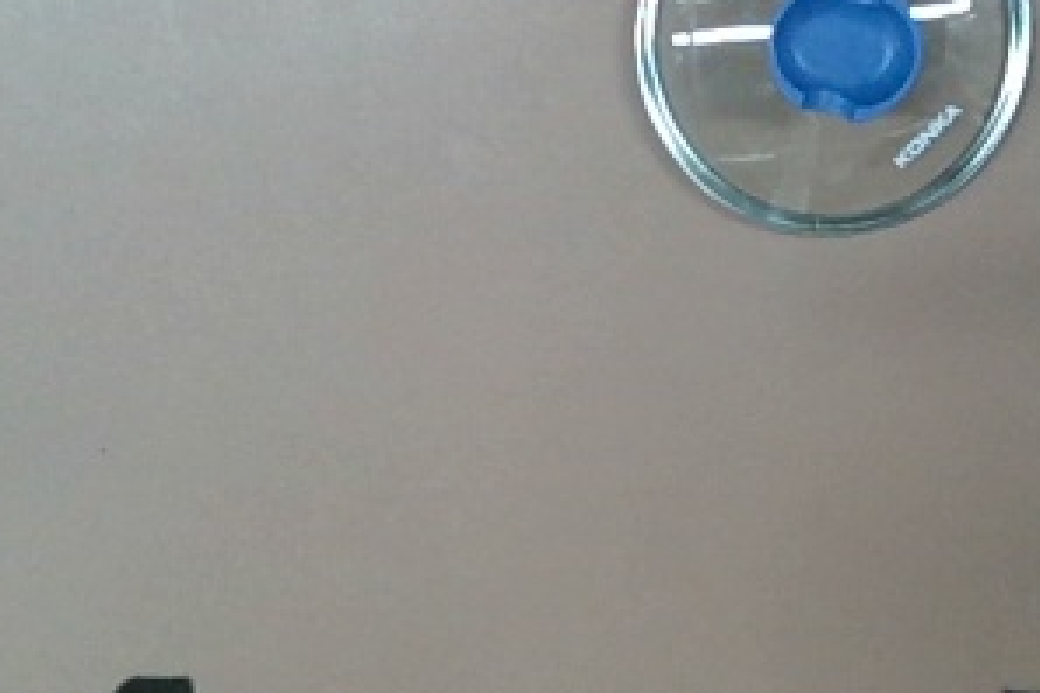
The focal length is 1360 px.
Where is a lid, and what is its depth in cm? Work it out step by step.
Location: (831, 40)
Opposite edges: (635, 36), (1027, 36)
Size in pixels = 1027 − 635 = 392 px
Actual size ≈ 17.3 cm
Depth = focal length × actual size ÷ size in pixels = 1360 × 17.3 ÷ 392 = 60.0 cm
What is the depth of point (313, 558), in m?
0.657
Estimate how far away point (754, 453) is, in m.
0.640
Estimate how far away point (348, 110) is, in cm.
61.4
